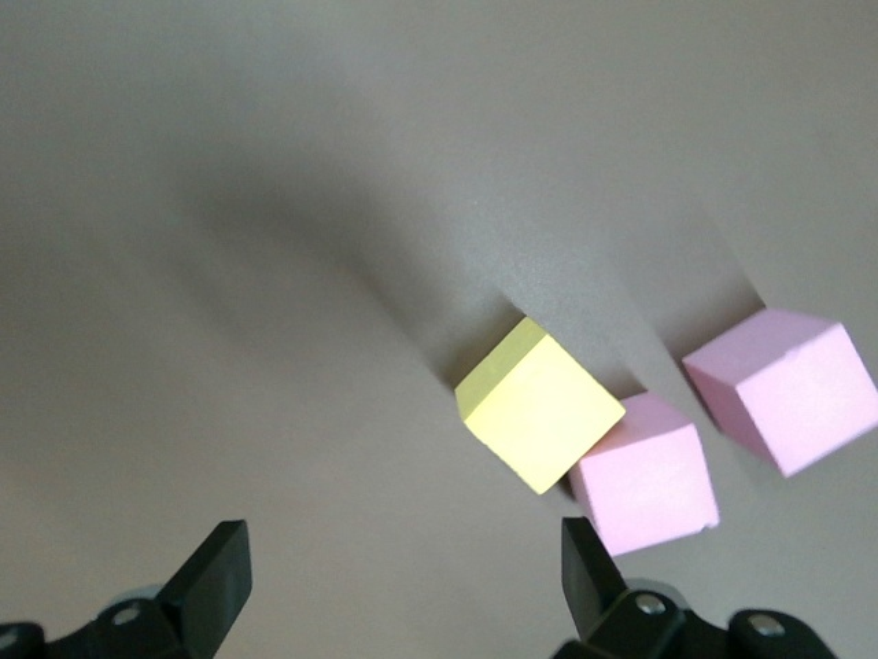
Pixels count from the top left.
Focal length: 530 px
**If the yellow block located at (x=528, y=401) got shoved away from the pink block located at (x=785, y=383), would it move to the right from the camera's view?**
no

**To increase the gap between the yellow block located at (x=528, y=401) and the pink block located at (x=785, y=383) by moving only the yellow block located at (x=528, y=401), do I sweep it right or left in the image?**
left

